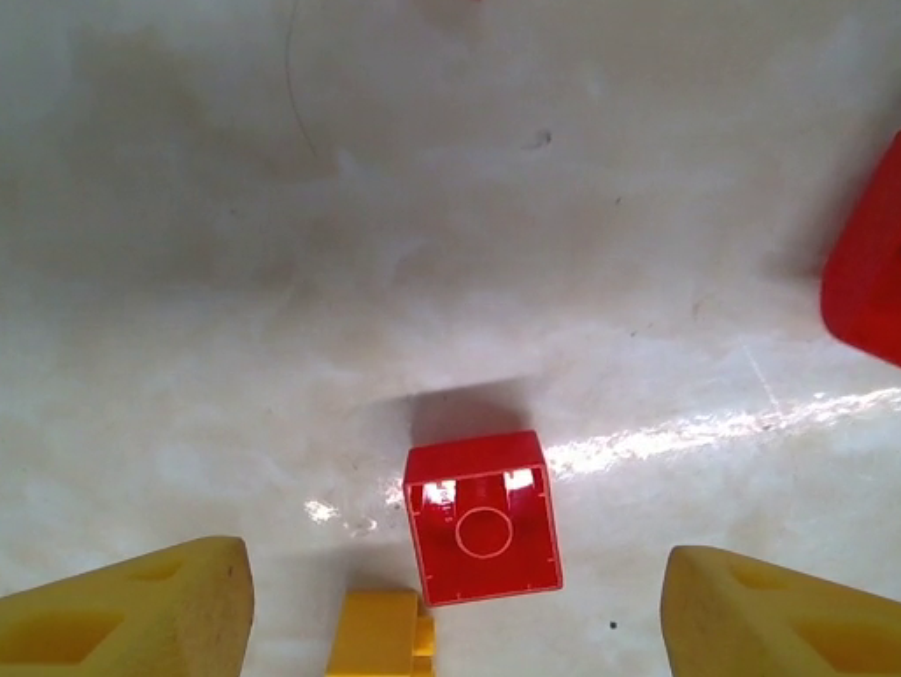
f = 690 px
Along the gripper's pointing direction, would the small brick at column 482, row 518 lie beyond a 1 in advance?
yes
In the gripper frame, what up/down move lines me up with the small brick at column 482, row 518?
1.4 in down
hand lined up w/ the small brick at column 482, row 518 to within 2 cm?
no
